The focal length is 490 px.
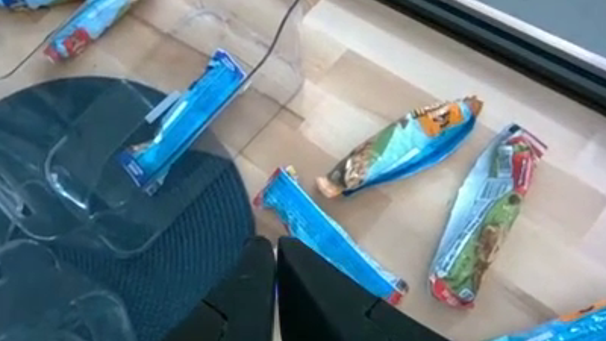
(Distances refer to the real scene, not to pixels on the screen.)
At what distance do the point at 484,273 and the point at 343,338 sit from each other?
29.2 cm

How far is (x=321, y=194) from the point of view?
0.39 metres

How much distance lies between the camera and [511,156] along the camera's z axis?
1.159 ft

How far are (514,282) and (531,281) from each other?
0.01 metres

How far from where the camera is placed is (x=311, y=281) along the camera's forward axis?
0.08 meters

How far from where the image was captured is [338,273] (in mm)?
88

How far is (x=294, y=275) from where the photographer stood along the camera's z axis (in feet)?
0.28

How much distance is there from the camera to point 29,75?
475mm

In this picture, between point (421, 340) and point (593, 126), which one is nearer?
point (421, 340)

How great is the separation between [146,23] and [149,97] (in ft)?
0.29

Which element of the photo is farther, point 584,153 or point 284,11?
point 284,11

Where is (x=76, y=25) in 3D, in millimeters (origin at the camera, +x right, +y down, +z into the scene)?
(-228, -147, 472)

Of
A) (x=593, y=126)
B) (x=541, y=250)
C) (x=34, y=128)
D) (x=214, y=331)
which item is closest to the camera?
(x=214, y=331)

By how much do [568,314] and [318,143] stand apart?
0.20 meters

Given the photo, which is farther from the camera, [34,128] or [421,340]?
[34,128]

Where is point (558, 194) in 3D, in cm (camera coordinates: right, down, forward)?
(17.3, 1.7, 36.3)

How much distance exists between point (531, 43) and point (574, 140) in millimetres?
78

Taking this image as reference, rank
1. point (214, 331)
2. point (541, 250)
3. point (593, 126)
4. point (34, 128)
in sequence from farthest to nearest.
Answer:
point (34, 128) > point (593, 126) > point (541, 250) > point (214, 331)

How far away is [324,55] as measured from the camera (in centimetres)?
43.5

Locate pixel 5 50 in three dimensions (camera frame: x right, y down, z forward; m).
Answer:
(-0.321, -0.130, 0.495)

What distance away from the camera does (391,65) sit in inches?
16.59

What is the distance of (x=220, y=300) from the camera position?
73mm

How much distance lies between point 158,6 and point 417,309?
1.215ft
